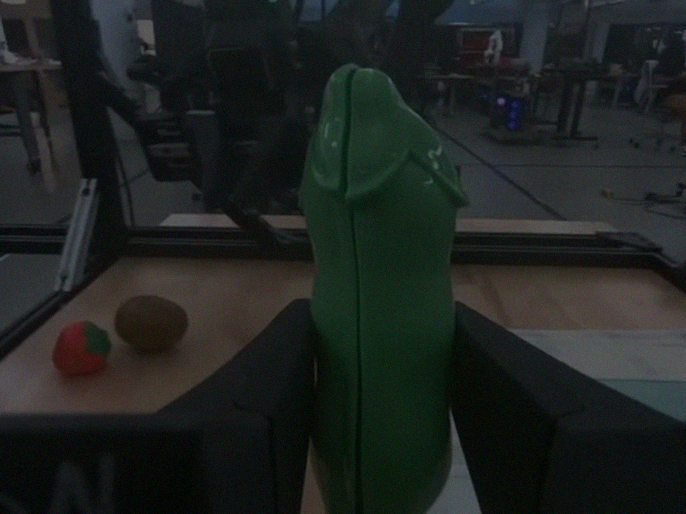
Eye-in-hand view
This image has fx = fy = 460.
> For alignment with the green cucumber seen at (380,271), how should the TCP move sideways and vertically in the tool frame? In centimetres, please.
right: 0.0, up: 2.0
